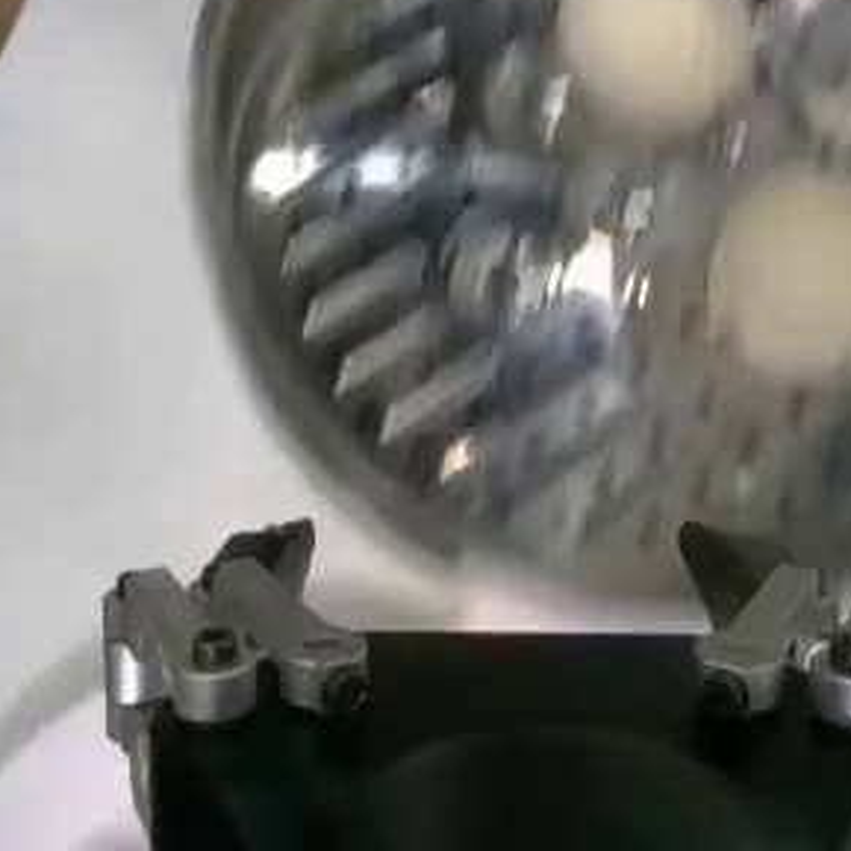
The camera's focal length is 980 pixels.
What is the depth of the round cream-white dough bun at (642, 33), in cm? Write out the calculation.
Physical span ~ 7.4 cm
Edge pixels: (557, 22), (749, 49)
Span in the image = sqrt((749 - 557)**2 + (49 - 22)**2) = 194 px
Depth = focal length * physical span / span in the image = 980 * 7.4 / 194 = 37.4 cm
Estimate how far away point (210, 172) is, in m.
0.29
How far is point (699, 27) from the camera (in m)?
0.35
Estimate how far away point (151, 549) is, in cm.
45.2
